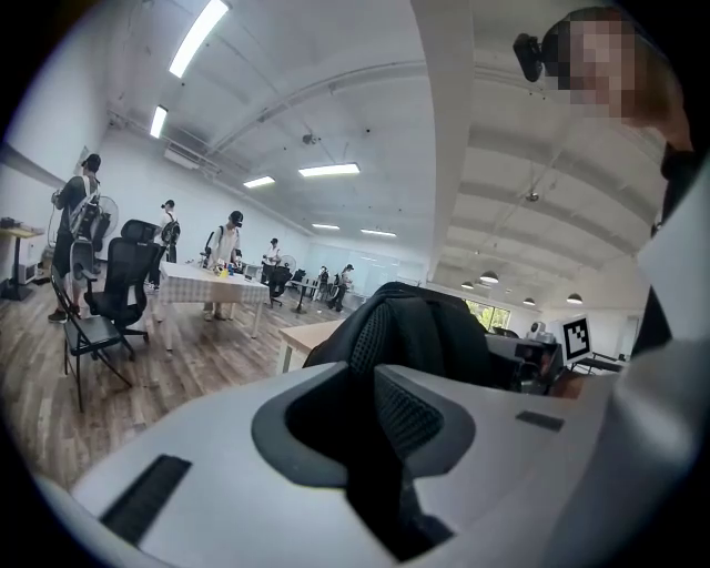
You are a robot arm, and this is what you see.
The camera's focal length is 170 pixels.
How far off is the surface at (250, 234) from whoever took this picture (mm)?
approx. 4924 millimetres
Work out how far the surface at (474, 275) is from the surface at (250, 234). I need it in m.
approx. 8.223 metres
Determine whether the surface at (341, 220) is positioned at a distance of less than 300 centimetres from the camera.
no
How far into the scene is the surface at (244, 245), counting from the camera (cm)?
approx. 487.8 centimetres
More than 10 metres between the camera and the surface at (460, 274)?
no
